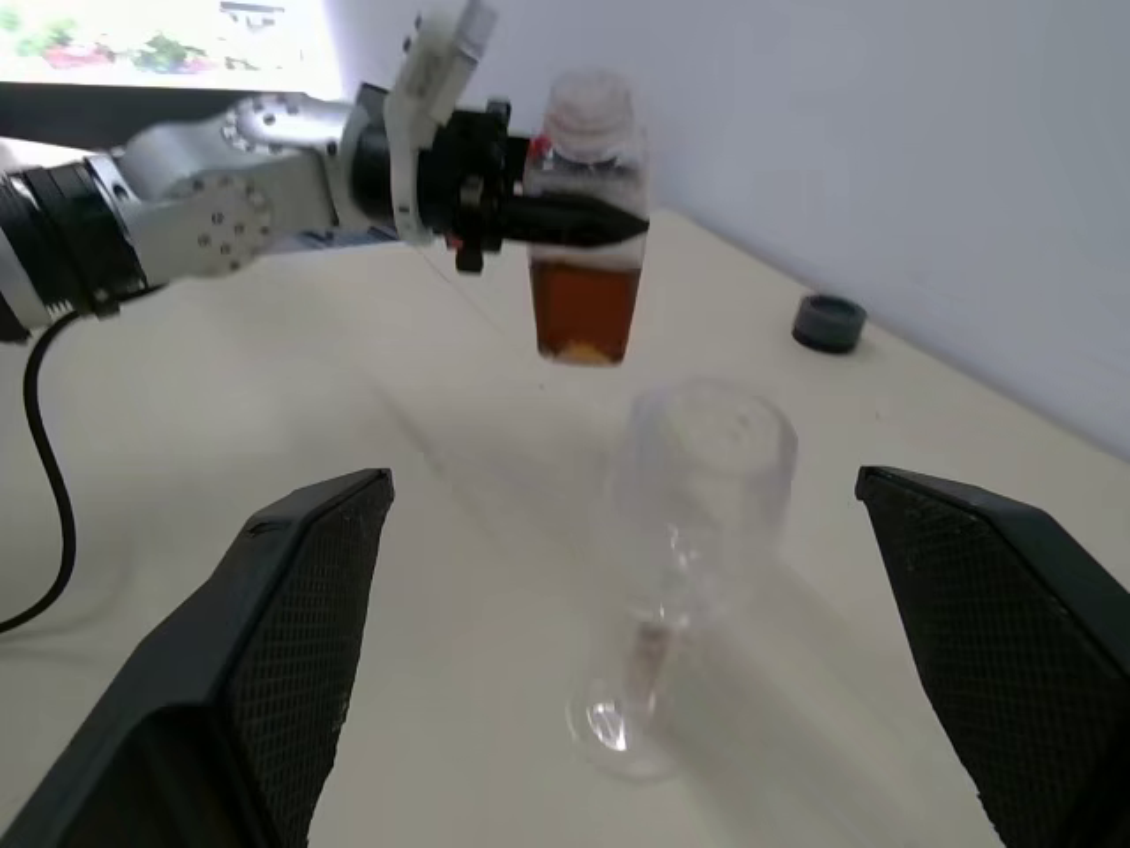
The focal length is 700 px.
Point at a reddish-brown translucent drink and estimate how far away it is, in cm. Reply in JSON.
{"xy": [583, 311], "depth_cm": 36.8}
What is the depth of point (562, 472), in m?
0.477
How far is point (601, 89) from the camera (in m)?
0.302
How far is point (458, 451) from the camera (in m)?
0.484
